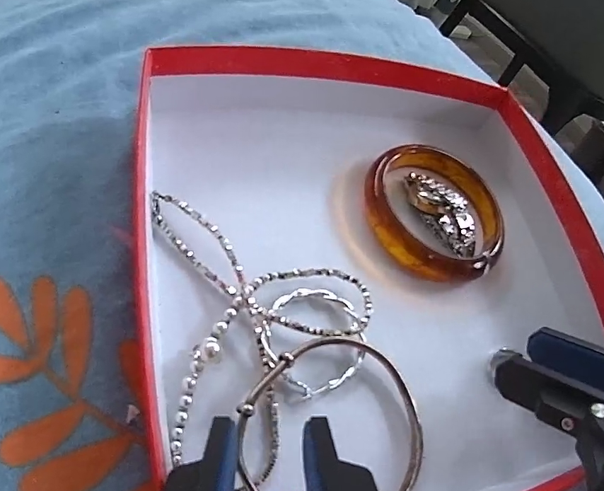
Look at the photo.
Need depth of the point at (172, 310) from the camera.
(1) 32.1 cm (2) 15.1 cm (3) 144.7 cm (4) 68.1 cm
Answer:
2
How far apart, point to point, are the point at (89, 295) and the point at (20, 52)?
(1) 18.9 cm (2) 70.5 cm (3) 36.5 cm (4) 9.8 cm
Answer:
1
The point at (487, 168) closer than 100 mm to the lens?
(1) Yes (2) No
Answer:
2
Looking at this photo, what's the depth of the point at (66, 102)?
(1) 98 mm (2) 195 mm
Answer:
2
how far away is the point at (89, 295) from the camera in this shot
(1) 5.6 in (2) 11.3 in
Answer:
1
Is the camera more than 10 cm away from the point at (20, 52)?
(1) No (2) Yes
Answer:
2
